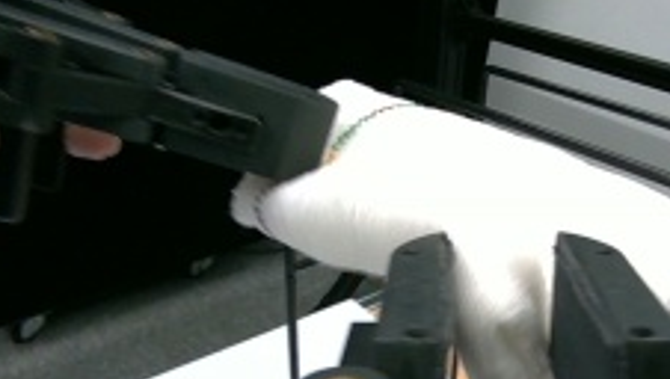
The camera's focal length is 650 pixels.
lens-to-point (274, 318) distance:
5.4 feet
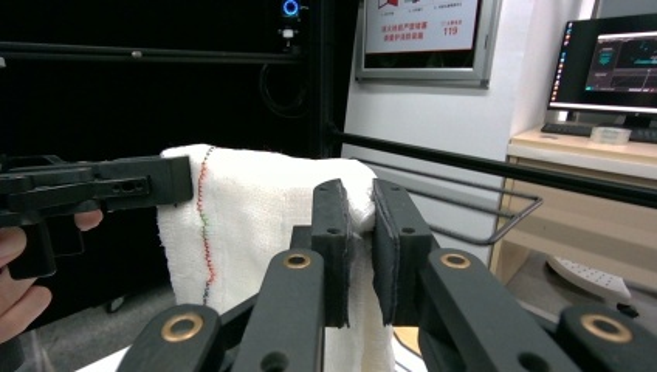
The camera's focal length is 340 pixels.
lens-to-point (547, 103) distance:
4.8 feet
